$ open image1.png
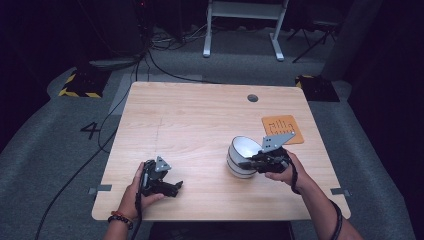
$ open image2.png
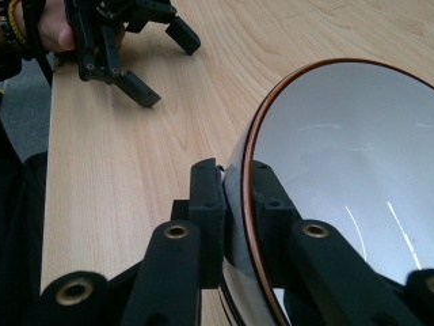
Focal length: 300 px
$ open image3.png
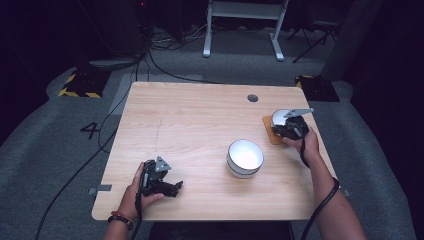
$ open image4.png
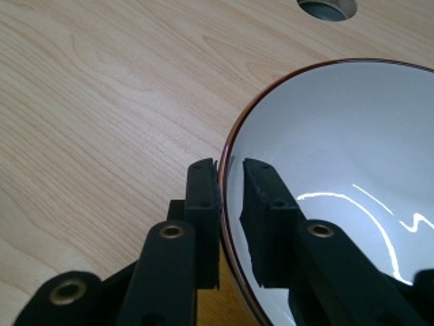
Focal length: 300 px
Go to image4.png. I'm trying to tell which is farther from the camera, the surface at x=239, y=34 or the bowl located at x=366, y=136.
the surface at x=239, y=34
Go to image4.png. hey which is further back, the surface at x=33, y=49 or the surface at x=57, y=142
the surface at x=33, y=49
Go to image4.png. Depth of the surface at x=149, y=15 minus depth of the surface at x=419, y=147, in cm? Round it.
8 centimetres
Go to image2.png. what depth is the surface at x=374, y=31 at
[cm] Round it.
35 centimetres
